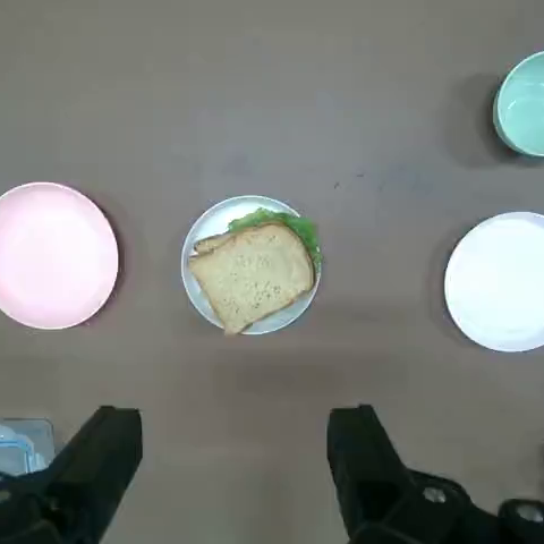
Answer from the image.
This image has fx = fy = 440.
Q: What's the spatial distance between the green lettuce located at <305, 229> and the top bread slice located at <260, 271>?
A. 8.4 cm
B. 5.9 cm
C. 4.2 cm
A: A
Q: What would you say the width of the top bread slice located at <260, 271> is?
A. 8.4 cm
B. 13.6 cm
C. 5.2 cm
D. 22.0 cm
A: B
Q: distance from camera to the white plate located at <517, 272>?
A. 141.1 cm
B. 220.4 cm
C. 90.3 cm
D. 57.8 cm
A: D
